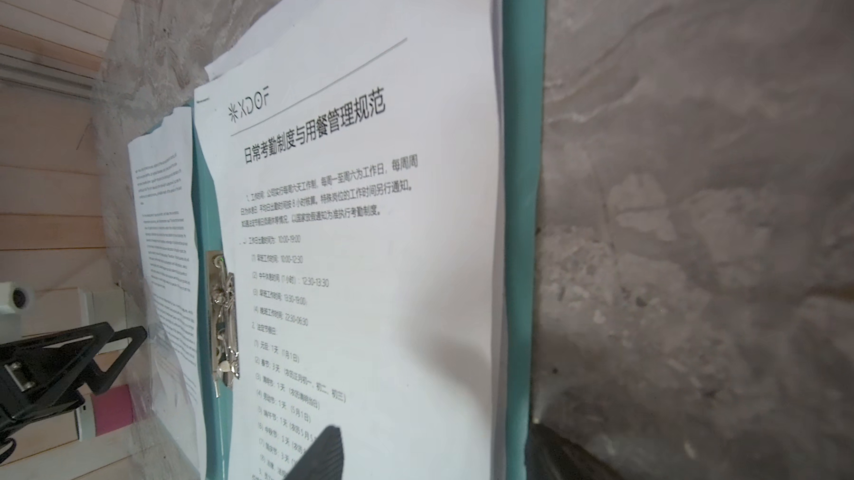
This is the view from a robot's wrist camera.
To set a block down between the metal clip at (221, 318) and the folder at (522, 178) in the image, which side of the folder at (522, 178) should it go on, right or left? left
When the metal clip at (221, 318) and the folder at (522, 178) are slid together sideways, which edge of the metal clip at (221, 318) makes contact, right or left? right
